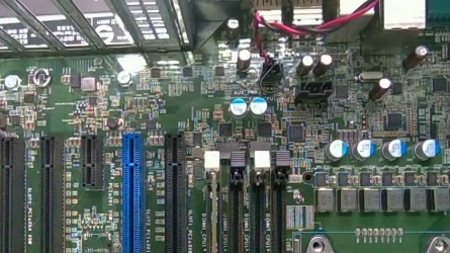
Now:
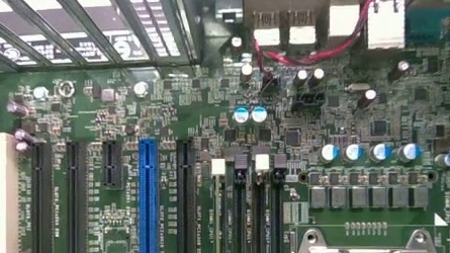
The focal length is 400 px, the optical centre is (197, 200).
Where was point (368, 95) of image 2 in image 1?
[382, 84]
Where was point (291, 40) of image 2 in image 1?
[295, 22]
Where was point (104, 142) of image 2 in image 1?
[84, 137]
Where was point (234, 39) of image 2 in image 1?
[230, 21]
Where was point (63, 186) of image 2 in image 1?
[36, 187]
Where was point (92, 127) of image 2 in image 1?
[70, 120]
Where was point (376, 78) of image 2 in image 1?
[390, 66]
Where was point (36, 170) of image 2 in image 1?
[6, 168]
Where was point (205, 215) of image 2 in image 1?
[197, 219]
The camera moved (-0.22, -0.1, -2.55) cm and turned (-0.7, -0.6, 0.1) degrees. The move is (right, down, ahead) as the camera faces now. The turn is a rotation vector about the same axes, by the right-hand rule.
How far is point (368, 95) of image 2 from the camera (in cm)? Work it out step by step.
Same point in image 1: (382, 84)
Lens distortion: small
Without the rotation = (382, 84) rotated by (0.7, 0.6, -0.1) degrees = (388, 78)
Parallax in x = 388 - 368 = 20 px
Pixels from centre = 388 - 197 = 191 px
Depth = (focal length * move right - pixels from centre * move ahead) / parallax = (400 * (-0.22) - 191 * (-2.55)) / 20 = (-88 - (-487.05)) / 20 = 399.05 / 20 = 20.0 cm
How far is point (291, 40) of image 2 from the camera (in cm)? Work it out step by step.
Same point in image 1: (295, 22)
Lens distortion: small
Without the rotation = (295, 22) rotated by (0.7, 0.6, -0.1) degrees = (300, 15)
Parallax in y = 15 - 40 = -25 px
Pixels from centre = 15 - 200 = -185 px
Depth = (focal length * move down - pixels from centre * move ahead) / parallax = (400 * (-0.1) - (-185) * (-2.55)) / (-25) = (-40 - 471.75) / (-25) = -511.75 / (-25) = 20.5 cm
